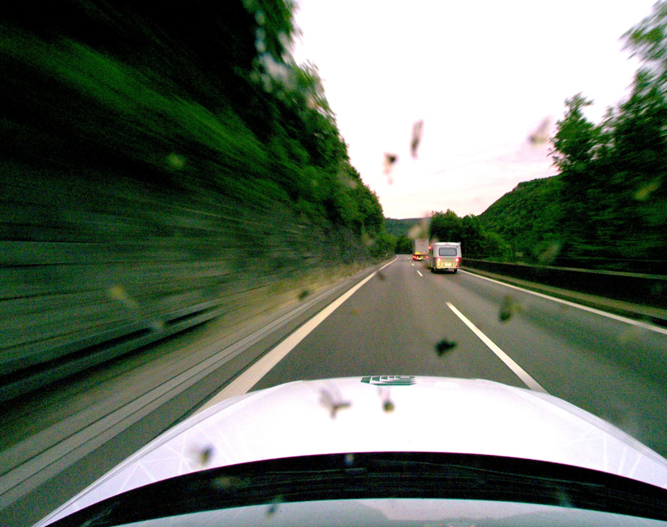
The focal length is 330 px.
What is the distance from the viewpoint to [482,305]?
29.5ft

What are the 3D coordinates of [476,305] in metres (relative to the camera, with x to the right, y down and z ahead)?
(4.09, 1.19, 8.96)

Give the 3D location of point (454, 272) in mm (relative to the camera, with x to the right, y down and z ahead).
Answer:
(9237, 658, 24103)

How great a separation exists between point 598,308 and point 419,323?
5176mm

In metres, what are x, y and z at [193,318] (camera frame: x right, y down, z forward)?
(-2.18, 0.86, 5.75)

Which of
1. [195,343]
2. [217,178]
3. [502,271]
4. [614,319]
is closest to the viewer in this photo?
[195,343]

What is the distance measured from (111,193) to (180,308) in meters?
1.91

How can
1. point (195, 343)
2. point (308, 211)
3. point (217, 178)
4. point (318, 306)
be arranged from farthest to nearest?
point (308, 211) > point (318, 306) > point (217, 178) > point (195, 343)

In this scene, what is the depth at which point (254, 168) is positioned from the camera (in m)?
11.3

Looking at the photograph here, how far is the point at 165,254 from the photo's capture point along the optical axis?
19.1 ft

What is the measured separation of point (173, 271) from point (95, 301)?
5.09ft

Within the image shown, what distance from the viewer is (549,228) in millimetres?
27308

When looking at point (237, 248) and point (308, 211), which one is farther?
point (308, 211)

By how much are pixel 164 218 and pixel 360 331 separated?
3.97 m

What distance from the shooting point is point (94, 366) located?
3817 mm

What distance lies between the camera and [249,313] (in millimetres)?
7704

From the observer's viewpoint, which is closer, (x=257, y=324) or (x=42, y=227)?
(x=42, y=227)

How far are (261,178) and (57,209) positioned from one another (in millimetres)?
8342

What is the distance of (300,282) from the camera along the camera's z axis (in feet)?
39.1

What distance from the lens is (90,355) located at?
384 centimetres

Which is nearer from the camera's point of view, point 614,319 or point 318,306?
point 614,319

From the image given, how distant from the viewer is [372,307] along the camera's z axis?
29.6 ft

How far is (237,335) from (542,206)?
46397mm
